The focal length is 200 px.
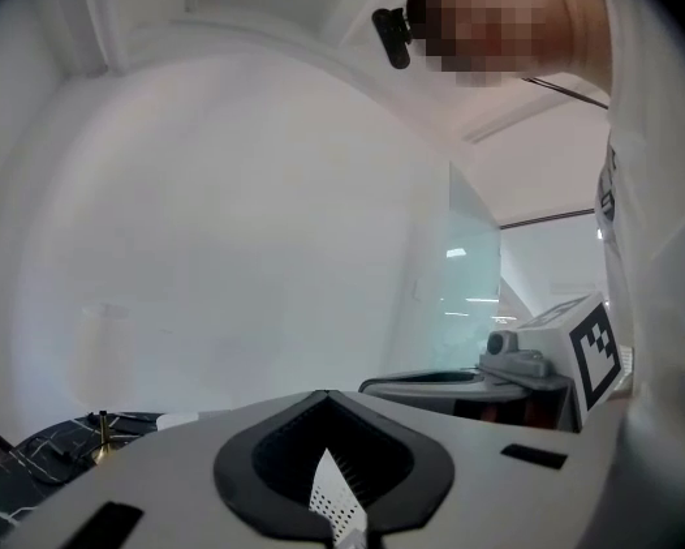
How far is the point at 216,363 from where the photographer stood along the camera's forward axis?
1.791ft

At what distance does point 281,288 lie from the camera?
0.687 metres

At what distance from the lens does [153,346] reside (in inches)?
17.63

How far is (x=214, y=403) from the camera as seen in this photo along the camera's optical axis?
516 millimetres

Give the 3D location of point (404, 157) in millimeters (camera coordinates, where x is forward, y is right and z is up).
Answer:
(1061, 367, 688)

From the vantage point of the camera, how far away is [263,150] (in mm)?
697

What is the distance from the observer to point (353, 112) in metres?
0.941

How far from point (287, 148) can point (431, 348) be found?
4.101ft

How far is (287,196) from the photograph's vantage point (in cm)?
72.8

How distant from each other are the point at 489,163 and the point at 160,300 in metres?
2.831

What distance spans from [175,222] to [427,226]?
3.881ft

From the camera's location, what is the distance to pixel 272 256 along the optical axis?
0.682 metres

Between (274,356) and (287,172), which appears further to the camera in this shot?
(287,172)

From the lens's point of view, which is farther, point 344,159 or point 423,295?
point 423,295

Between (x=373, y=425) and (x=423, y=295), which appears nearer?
(x=373, y=425)

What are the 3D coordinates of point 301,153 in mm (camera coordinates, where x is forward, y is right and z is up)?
(772, -167, 525)

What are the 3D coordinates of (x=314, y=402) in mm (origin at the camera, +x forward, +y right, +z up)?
(86, -13, -65)

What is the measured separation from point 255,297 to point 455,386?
655 mm

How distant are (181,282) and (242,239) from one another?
255 millimetres

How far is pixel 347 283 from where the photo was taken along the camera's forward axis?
2.687ft

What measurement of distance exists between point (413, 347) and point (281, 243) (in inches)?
32.77

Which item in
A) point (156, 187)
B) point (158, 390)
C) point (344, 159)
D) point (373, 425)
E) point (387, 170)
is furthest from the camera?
point (387, 170)

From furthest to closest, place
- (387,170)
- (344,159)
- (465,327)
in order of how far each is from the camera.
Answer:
1. (465,327)
2. (387,170)
3. (344,159)
